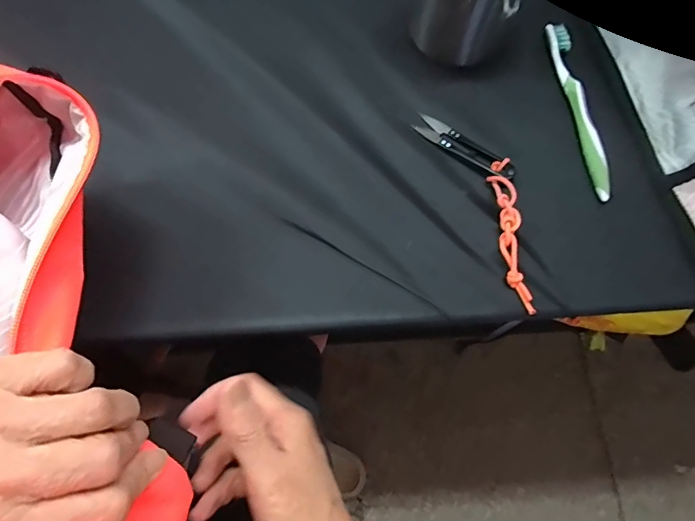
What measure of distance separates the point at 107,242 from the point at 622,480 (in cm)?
117.1

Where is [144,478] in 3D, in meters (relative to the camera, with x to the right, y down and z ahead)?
(-0.098, 0.106, 0.212)

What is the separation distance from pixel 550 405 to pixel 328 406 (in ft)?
1.712

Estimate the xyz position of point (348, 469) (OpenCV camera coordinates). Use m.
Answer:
(0.002, 0.451, 0.943)

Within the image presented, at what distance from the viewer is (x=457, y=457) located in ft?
3.302

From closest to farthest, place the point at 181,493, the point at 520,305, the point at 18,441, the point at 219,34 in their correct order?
the point at 18,441 → the point at 181,493 → the point at 520,305 → the point at 219,34

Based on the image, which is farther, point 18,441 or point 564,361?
point 564,361

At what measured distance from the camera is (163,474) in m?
0.229

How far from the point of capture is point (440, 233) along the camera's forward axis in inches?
15.06

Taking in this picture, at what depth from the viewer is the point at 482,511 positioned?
3.215 ft

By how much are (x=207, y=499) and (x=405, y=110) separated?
0.368 m

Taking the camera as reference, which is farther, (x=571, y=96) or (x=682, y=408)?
(x=682, y=408)

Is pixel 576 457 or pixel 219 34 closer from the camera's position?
pixel 219 34

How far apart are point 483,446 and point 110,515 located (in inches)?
38.84

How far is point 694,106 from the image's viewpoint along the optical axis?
36.6cm

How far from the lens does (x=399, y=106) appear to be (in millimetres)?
436

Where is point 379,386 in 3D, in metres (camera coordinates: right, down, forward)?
(0.077, 0.301, 1.042)

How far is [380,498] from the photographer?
0.946 meters

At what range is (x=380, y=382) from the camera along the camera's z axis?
41.12 inches

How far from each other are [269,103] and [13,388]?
0.393 meters

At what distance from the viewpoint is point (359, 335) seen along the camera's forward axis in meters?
0.853

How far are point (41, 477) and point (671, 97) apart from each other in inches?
19.97

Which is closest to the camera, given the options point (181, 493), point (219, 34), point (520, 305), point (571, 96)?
point (181, 493)
